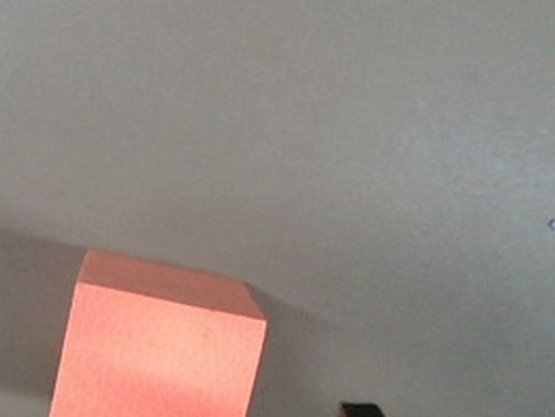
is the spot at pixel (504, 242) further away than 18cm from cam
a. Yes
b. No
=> a
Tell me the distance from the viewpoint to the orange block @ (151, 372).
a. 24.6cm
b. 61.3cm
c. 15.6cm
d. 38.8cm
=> a
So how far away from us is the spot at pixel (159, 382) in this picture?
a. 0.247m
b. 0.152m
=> a
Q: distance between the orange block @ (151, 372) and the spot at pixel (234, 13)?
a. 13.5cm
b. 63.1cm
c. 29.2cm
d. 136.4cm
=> a
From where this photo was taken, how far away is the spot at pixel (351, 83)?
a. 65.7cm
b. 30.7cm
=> b
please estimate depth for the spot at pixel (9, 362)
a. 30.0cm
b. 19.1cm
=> a
